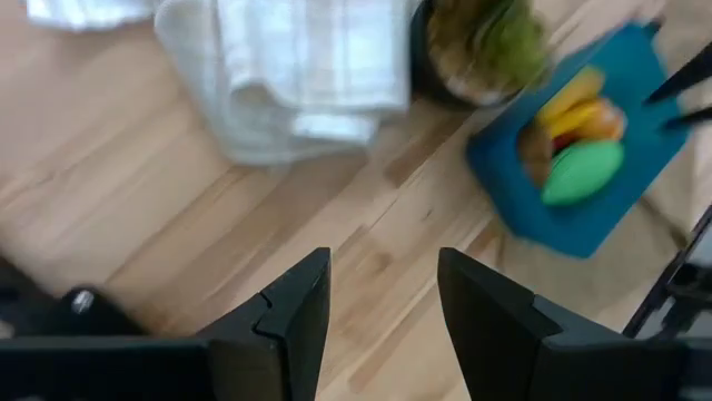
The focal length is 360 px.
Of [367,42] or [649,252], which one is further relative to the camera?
[649,252]

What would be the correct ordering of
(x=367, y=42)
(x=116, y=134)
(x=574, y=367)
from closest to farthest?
(x=574, y=367)
(x=116, y=134)
(x=367, y=42)

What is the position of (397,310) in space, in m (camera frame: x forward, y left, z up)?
(0.305, -0.033, -0.090)

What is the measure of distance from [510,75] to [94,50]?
0.901 feet

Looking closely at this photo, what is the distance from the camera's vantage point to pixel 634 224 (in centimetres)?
41.0

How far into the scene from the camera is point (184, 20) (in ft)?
0.658

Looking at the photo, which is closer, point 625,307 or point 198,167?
point 198,167

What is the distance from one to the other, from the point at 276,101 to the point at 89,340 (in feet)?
0.684

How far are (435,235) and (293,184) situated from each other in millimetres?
133

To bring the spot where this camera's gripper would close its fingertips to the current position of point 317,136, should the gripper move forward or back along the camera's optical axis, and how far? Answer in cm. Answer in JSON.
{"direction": "forward", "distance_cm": 14.2}

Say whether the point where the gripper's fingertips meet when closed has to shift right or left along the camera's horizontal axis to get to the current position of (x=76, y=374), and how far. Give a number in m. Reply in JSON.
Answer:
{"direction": "left", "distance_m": 0.038}

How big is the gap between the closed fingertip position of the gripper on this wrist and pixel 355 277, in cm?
18.6

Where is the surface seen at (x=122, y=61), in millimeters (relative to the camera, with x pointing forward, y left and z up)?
(231, 152, 92)

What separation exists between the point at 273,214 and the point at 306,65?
10.9 cm

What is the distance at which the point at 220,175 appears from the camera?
10.01 inches

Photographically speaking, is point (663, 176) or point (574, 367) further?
point (663, 176)

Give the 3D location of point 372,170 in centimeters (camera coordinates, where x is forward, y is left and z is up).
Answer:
(29.5, -1.1, 2.7)

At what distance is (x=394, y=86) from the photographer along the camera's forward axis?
25.7cm

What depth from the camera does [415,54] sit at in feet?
0.850

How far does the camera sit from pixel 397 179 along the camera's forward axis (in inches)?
11.97

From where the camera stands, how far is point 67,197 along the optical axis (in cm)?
22.0

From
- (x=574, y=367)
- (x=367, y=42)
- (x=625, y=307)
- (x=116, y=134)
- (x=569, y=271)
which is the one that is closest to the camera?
(x=574, y=367)

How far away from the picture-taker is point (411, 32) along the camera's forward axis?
0.262 meters

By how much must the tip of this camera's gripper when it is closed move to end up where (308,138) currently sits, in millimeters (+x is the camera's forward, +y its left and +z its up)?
(144, 45, 65)

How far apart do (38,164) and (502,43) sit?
1.001 feet

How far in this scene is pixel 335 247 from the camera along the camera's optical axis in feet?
0.934

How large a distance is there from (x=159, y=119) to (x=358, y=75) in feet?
0.456
